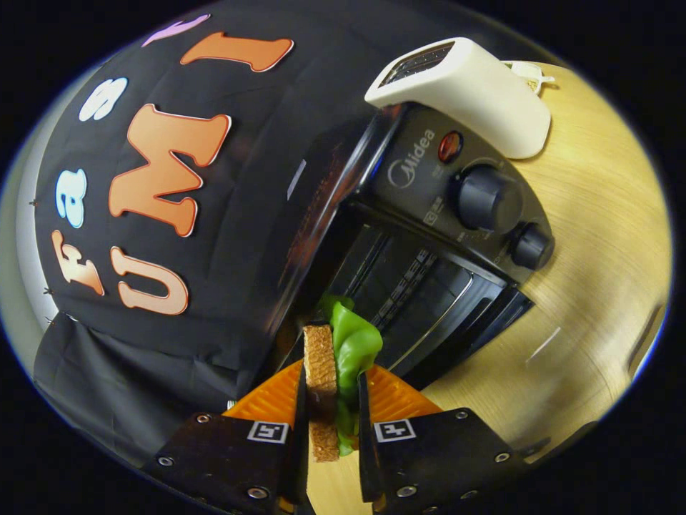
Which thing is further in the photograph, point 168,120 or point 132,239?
point 132,239

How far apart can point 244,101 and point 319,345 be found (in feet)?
1.786

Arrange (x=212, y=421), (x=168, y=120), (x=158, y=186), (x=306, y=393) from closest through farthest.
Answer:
(x=212, y=421) < (x=306, y=393) < (x=168, y=120) < (x=158, y=186)

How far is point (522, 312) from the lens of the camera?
0.514 feet

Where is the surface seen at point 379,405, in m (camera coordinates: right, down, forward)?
(0.017, 0.075, 0.084)

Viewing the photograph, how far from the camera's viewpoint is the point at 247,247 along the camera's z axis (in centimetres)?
58.1

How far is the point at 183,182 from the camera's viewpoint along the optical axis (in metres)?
0.429

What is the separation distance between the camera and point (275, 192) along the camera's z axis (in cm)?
51.2

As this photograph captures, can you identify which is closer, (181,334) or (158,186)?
(158,186)

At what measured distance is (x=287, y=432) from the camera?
5.8 cm

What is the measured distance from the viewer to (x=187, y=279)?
0.587m

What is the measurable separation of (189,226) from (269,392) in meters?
0.561

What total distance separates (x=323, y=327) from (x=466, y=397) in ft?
0.596

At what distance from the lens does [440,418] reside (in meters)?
0.063

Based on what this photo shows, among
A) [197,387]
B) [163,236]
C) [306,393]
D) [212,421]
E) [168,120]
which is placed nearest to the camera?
[212,421]

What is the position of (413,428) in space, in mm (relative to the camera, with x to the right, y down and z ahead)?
(27, 69, 59)

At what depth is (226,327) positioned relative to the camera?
2.454ft

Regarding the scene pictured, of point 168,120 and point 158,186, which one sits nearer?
point 168,120

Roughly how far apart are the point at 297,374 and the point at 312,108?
544 mm

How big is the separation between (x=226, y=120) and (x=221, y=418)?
561mm

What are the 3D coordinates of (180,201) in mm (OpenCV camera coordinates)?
(-388, -162, 452)

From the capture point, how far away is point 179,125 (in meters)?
0.343

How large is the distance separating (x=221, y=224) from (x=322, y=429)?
0.558 m
